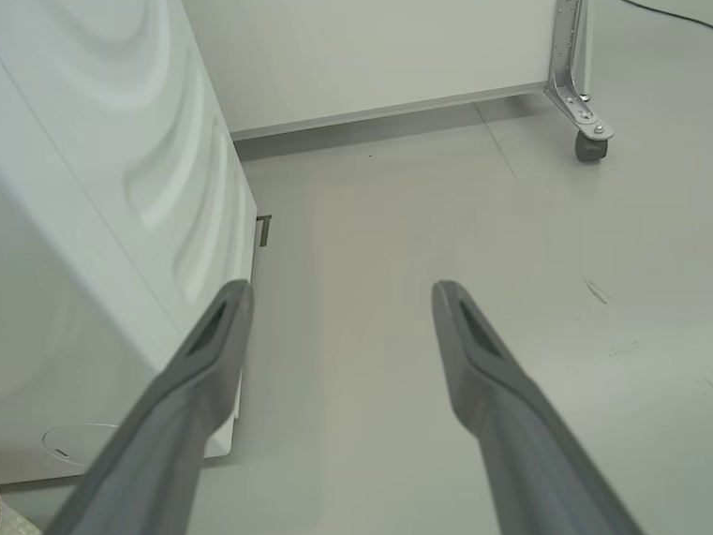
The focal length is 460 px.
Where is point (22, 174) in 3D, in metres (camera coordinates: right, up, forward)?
(-0.179, 0.050, 0.232)

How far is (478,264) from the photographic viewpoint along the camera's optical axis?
2.199ft

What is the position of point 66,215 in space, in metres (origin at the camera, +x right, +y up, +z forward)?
(-0.176, 0.032, 0.266)

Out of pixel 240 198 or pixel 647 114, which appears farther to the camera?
pixel 647 114

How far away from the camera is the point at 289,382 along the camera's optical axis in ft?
1.85

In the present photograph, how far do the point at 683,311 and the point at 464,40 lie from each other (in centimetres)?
53.8

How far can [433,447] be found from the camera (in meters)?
0.48

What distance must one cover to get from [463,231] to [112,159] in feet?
1.71

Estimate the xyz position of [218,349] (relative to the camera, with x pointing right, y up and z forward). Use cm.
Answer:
(-2.7, -1.6, 8.7)

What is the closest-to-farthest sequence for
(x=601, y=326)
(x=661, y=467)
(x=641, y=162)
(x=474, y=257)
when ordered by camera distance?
(x=661, y=467)
(x=601, y=326)
(x=474, y=257)
(x=641, y=162)

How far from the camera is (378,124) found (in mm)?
1017

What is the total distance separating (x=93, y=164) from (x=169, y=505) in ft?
1.00

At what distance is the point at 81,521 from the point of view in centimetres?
5.4

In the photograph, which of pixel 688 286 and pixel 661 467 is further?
pixel 688 286

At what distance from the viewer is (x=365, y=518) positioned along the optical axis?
0.44m

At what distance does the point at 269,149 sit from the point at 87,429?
0.74 m

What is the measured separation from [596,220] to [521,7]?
0.37 m

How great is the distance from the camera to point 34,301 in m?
0.27

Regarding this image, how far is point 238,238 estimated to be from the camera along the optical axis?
0.66 m

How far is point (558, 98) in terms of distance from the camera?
861 mm

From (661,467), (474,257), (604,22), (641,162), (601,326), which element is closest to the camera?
(661,467)

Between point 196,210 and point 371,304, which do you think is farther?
point 371,304

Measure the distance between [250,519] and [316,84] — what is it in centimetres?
69.7
